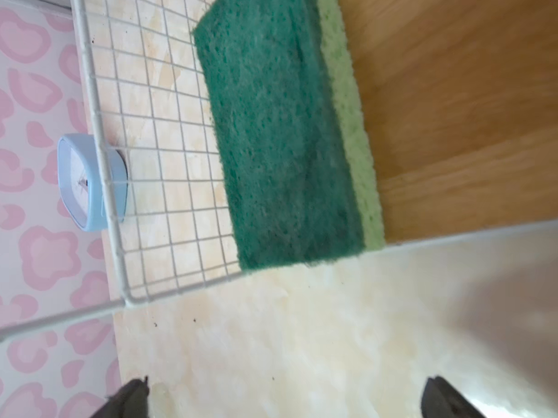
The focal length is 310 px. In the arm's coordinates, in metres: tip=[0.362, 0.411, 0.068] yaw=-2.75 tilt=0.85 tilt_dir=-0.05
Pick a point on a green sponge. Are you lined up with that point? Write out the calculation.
Green sponge: at (269, 33)
Spot straight below the gripper: (382, 331)
Gap right in the picture ~ -0.033 m
Gap up in the picture ~ 0.116 m
Picture right, in the arm's axes = (cos(yaw), sin(yaw)) = (cos(-2.75), sin(-2.75)) = (-0.924, -0.382)
Picture up, in the arm's axes = (-sin(yaw), cos(yaw)) = (0.382, -0.924)
Move = gap right * picture right + gap up * picture up = -0.033 * (-0.924, -0.382) + 0.116 * (0.382, -0.924) = (0.075, -0.095) m
Goal = tip + move = (0.362, 0.411) + (0.075, -0.095) = (0.437, 0.316) m
Distance to move = sqrt(0.075**2 + (-0.095)**2) = 0.121 m
Lined up (within 0.02 m)? 0.121 >= 0.02, so no
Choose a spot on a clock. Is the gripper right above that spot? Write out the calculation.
Clock: at (71, 171)
Spot straight below the gripper: (382, 331)
Gap right in the picture ~ -0.373 m
Gap up in the picture ~ 0.069 m
Picture right, in the arm's axes = (cos(yaw), sin(yaw)) = (cos(-2.75), sin(-2.75)) = (-0.924, -0.382)
Picture up, in the arm's axes = (-sin(yaw), cos(yaw)) = (0.382, -0.924)
Move = gap right * picture right + gap up * picture up = -0.373 * (-0.924, -0.382) + 0.069 * (0.382, -0.924) = (0.371, 0.079) m
Goal = tip + move = (0.362, 0.411) + (0.371, 0.079) = (0.733, 0.490) m
Distance to move = sqrt(0.371**2 + 0.079**2) = 0.379 m
Lined up (within 0.02 m)? 0.379 >= 0.02, so no
